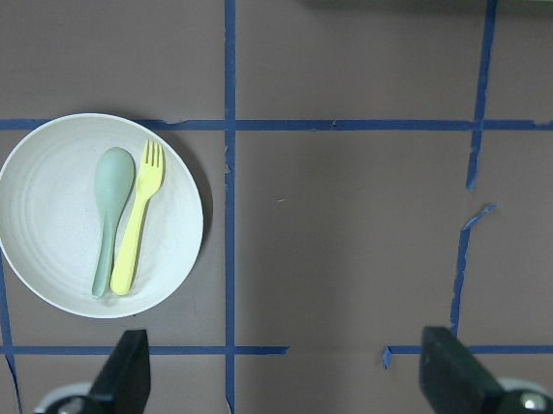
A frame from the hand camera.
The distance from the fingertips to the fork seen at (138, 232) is 31 cm.
